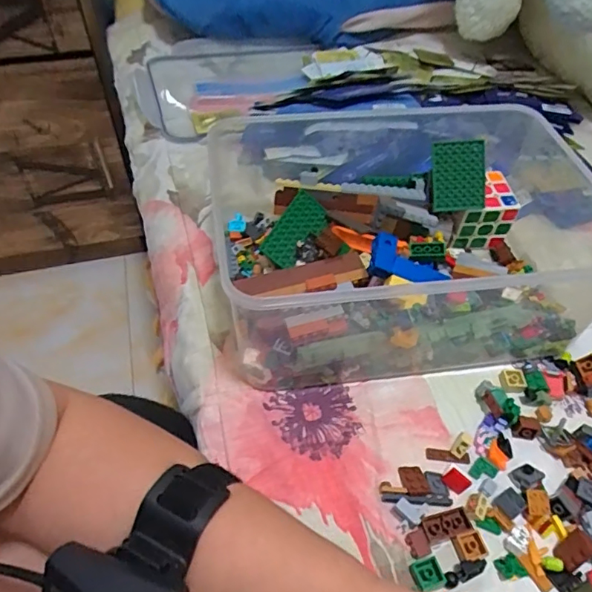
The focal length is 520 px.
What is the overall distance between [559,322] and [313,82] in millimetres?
453

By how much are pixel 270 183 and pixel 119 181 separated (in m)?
0.556

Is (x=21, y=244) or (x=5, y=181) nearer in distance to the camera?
(x=5, y=181)

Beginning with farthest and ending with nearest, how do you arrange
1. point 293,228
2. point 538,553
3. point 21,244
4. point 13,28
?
point 21,244 > point 13,28 > point 293,228 > point 538,553

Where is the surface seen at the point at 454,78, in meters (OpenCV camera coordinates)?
(0.235, -0.322, 0.757)

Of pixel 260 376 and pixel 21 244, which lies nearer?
pixel 260 376

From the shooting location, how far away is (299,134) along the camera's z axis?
583 millimetres

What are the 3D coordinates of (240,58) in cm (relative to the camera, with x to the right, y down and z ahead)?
(-8.8, -37.5, 81.4)

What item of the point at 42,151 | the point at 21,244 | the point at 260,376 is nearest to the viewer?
the point at 260,376

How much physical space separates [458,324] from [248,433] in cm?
19.2

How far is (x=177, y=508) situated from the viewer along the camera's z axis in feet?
0.855

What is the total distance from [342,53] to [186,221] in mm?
401

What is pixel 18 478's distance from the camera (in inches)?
10.85

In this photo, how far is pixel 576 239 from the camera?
1.784 ft

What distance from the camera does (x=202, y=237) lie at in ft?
1.729

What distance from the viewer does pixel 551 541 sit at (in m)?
0.336

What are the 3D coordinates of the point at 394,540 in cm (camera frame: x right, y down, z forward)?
(6.4, 15.9, 33.6)

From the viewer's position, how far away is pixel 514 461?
0.374 m

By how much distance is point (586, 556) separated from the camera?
325 millimetres

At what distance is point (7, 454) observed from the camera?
26.7cm

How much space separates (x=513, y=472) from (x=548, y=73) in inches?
24.60

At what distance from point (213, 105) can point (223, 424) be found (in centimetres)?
49.1
